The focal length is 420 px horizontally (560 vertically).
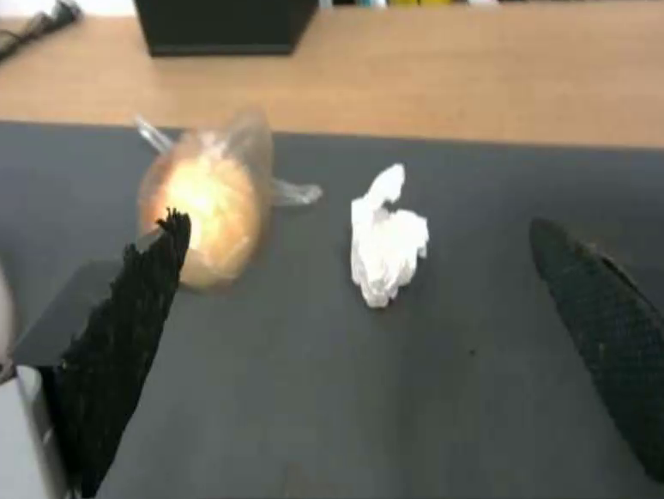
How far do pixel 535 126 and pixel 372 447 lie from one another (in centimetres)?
25.5

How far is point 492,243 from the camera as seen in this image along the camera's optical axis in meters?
0.279

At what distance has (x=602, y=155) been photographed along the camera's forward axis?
318 millimetres

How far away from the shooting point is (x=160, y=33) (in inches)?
20.69

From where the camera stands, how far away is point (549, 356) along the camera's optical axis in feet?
0.755

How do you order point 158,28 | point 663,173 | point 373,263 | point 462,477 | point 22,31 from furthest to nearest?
point 22,31 → point 158,28 → point 663,173 → point 373,263 → point 462,477

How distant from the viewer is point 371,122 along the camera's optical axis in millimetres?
384

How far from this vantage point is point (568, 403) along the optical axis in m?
0.215

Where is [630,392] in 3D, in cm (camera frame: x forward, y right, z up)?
(8.6, 6.2, -2.2)

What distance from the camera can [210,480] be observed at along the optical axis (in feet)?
0.687

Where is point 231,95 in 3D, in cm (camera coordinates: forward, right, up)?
(45.0, -11.0, 12.6)

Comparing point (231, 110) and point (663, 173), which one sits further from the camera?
point (231, 110)

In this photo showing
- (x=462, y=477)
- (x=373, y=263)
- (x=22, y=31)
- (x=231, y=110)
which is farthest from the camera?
(x=22, y=31)

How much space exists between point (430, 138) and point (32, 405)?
1.091 ft

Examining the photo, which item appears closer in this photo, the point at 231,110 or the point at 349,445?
the point at 349,445

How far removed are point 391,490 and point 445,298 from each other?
95mm

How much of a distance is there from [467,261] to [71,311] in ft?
0.777

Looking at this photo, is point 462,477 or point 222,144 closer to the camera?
point 462,477

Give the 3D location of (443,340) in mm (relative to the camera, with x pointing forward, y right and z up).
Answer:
(242, 64, -39)

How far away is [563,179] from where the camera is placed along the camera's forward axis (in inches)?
12.06

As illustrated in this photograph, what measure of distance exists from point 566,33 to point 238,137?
35.8 cm

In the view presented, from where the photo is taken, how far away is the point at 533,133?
0.343 m

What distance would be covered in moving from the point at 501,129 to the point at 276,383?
0.250 meters
